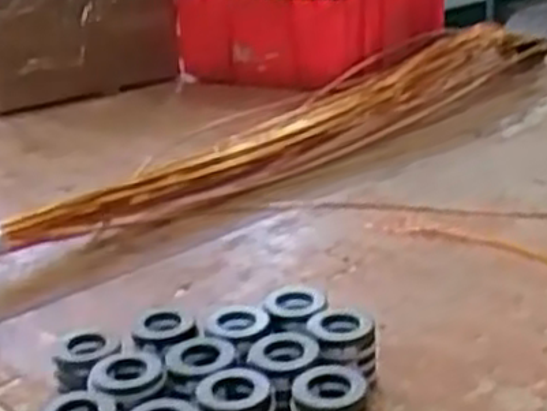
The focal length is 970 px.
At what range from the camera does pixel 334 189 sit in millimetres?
1122

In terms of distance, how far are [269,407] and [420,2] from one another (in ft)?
3.52

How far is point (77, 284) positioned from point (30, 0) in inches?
28.57

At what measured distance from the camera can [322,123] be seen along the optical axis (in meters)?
1.17

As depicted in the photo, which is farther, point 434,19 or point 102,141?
point 434,19

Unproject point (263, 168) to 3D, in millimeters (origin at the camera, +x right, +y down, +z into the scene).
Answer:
(-11, -42, 1096)

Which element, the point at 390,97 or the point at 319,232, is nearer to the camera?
the point at 319,232

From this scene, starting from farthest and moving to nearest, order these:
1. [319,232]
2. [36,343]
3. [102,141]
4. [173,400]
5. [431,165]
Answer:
[102,141]
[431,165]
[319,232]
[36,343]
[173,400]

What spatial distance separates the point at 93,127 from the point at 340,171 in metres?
0.40

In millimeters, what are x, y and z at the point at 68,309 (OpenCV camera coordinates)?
(-178, 90, 849)

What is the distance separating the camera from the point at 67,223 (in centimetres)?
94.7

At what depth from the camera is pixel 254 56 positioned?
5.049 feet

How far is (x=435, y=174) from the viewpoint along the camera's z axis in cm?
110.7

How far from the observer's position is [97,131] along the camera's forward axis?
1.36 m

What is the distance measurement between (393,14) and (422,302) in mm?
795

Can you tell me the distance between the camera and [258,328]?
68.6 centimetres

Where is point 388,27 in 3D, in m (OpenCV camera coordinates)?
(0.178, -0.276, 1.505)

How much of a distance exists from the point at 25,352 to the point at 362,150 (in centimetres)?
55.6

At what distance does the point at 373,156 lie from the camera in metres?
1.19

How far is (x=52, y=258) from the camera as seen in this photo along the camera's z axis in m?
0.93

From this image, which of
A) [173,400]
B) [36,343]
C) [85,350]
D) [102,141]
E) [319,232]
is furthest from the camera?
[102,141]

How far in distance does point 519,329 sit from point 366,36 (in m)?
0.82

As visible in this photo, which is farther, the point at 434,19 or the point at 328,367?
the point at 434,19
